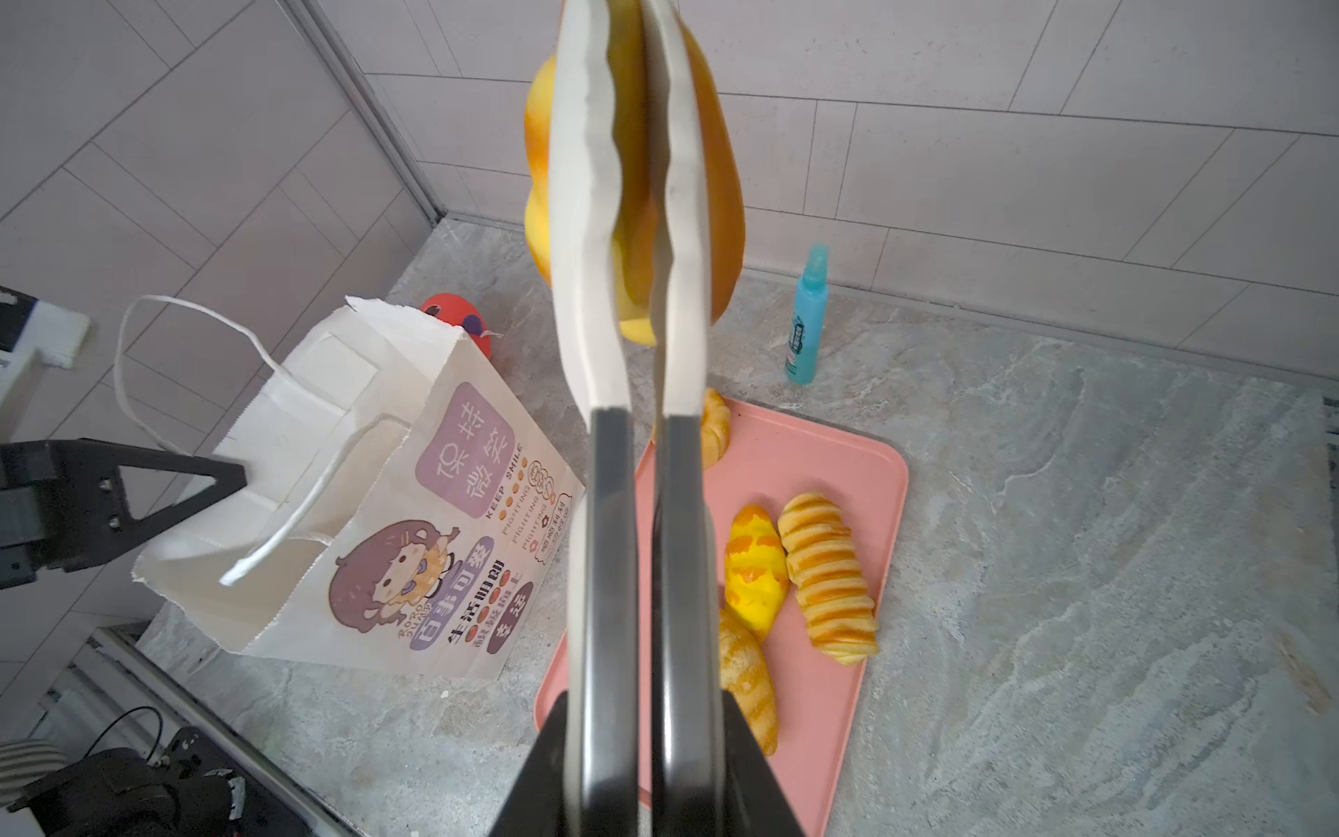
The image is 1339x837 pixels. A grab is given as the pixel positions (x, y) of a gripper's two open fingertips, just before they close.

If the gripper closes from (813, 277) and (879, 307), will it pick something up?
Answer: No

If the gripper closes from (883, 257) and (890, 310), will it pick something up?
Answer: No

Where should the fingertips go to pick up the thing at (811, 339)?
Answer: [[783, 280], [845, 280]]

